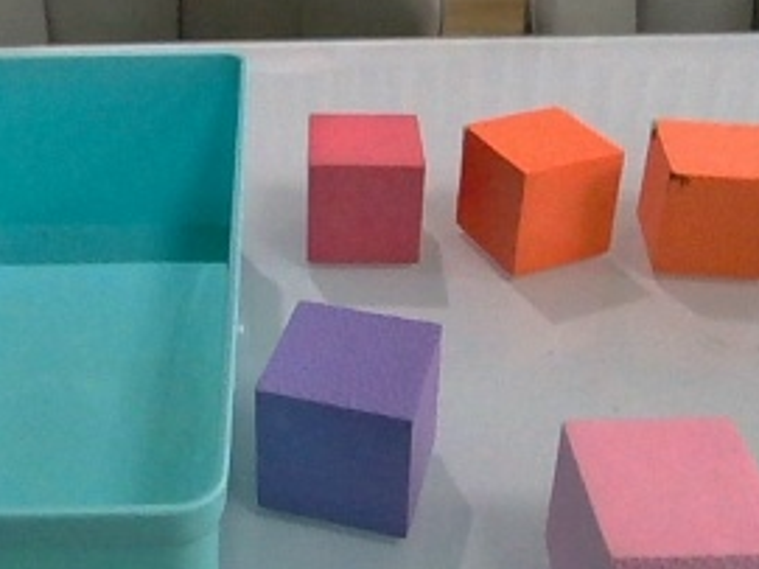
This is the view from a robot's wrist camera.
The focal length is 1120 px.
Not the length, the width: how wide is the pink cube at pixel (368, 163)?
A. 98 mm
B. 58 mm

B

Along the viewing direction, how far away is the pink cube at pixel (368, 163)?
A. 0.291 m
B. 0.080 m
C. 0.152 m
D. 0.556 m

D

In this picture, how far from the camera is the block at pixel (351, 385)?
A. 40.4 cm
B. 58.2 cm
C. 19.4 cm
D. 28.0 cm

A

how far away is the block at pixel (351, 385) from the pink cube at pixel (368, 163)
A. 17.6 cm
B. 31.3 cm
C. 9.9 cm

A

